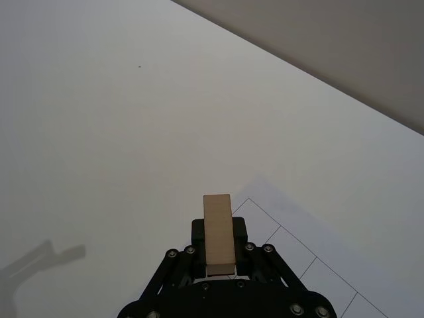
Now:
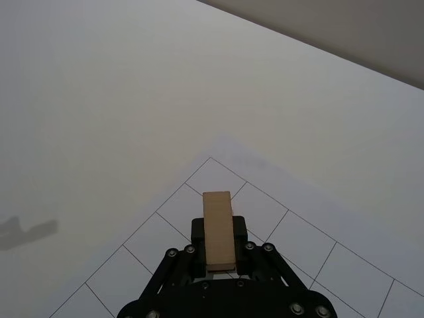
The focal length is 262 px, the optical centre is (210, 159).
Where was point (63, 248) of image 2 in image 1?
[92, 272]
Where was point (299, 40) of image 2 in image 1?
[309, 72]
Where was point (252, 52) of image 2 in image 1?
[265, 84]
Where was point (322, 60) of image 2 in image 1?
[330, 97]
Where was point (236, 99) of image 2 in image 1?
[247, 134]
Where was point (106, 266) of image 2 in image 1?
[129, 291]
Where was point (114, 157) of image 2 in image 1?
[135, 187]
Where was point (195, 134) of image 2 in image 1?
[209, 168]
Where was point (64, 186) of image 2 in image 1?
[90, 213]
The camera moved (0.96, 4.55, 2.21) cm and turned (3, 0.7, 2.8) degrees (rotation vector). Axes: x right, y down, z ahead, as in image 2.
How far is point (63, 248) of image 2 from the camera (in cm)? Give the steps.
In image 1: (92, 272)
Lens distortion: small
Without the rotation = (92, 272) rotated by (-3, -0.7, -2.8) degrees = (91, 295)
Disparity in y = 295 - 248 = 47 px
Pixels from centre = 295 - 159 = 136 px
Depth = (focal length · move down - pixels from centre · move ahead) / disparity = (262 · 4.55 - 136 · 2.21) / 47 = (1192.1 - 300.56) / 47 = 891.54 / 47 = 19.0 cm
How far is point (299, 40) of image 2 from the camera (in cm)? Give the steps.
In image 1: (309, 72)
Lens distortion: small
Without the rotation = (309, 72) rotated by (-3, -0.7, -2.8) degrees = (300, 83)
Disparity in y = 83 - 40 = 43 px
Pixels from centre = 83 - 159 = -76 px
Depth = (focal length · move down - pixels from centre · move ahead) / disparity = (262 · 4.55 - (-76) · 2.21) / 43 = (1192.1 - (-167.96)) / 43 = 1360.06 / 43 = 31.6 cm
